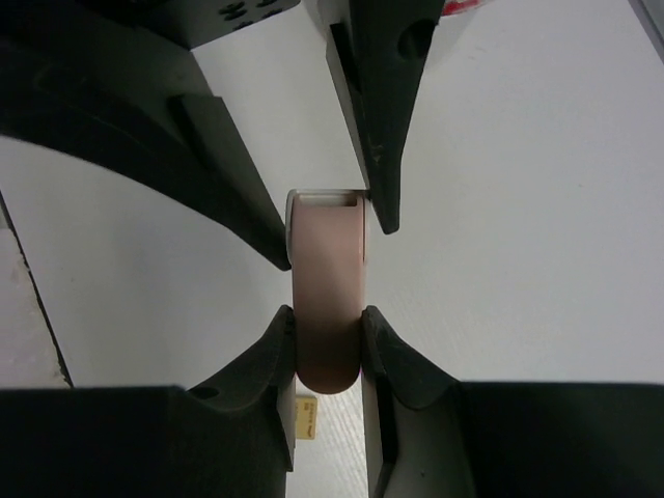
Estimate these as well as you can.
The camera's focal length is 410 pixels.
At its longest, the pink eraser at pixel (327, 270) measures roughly 6.5 centimetres.
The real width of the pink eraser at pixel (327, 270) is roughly 2.2 centimetres.
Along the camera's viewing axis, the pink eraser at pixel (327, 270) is 12.3 centimetres out.
